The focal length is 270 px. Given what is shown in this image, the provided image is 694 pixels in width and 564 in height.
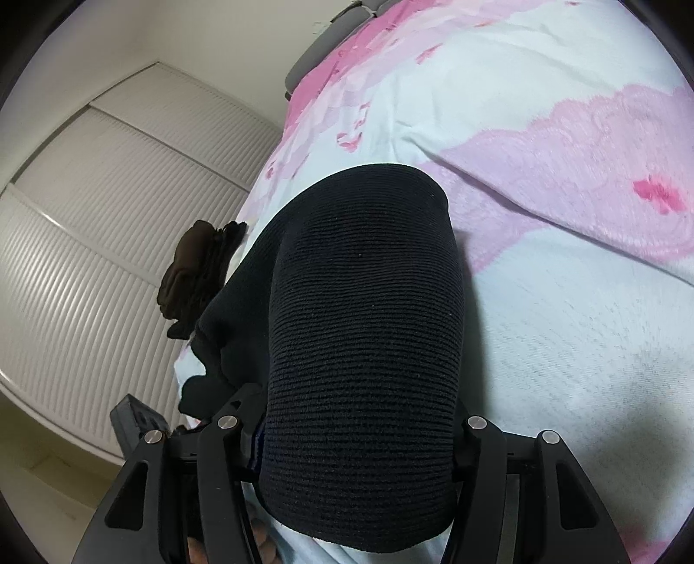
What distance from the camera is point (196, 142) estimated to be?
57.56 inches

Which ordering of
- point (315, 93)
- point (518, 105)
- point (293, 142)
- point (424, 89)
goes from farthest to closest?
point (315, 93), point (293, 142), point (424, 89), point (518, 105)

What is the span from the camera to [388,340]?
75mm

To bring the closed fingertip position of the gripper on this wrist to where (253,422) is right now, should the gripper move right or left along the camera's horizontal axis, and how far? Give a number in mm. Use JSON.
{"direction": "left", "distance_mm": 33}

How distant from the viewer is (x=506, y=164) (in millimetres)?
130

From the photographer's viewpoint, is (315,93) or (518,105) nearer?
(518,105)

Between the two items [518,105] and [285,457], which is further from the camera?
[518,105]

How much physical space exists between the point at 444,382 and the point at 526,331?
1.73 inches

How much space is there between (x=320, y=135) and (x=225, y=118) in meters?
2.019

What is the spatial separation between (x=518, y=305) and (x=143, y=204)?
174.0cm

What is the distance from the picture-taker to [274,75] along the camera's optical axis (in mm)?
1606

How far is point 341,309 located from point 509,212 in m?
0.118

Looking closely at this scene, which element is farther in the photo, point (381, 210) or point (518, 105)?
point (518, 105)

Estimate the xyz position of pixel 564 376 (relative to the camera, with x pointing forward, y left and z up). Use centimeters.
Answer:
(6.6, -7.2, -2.6)

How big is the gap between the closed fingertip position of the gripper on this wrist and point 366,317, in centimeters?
5.9

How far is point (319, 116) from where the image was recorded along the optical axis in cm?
54.2

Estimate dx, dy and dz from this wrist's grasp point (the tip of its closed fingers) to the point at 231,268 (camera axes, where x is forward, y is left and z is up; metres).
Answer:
(0.439, 0.275, 0.106)

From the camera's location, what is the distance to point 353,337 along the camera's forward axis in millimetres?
76

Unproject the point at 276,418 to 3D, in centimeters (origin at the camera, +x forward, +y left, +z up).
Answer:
(7.1, 2.2, -3.5)

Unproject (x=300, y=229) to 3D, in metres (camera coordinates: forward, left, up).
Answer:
(0.101, 0.020, 0.027)

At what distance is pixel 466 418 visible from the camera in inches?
3.14

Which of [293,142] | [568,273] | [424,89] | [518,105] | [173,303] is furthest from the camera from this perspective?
[293,142]

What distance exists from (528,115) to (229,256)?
61.9 centimetres

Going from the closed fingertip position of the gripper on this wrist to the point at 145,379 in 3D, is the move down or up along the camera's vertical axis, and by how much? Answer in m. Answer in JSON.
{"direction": "down", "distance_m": 0.344}

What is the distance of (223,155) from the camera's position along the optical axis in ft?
5.281

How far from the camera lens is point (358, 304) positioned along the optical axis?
82 mm
